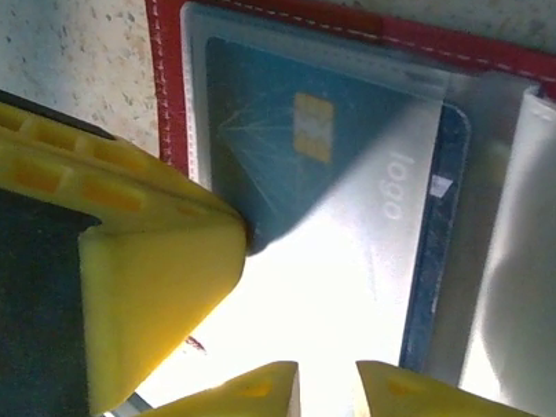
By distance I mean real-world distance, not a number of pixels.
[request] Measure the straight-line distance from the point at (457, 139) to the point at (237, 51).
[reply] Approximately 4.5 centimetres.
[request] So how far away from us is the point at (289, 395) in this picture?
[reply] Approximately 7.7 centimetres.
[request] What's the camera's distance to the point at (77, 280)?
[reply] Approximately 8.1 centimetres.
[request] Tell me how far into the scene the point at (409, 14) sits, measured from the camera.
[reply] Approximately 7.7 centimetres.
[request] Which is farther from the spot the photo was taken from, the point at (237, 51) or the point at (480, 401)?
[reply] The point at (237, 51).
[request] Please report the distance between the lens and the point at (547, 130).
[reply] Approximately 6.6 centimetres.
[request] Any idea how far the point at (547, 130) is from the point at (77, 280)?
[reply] Approximately 6.8 centimetres.
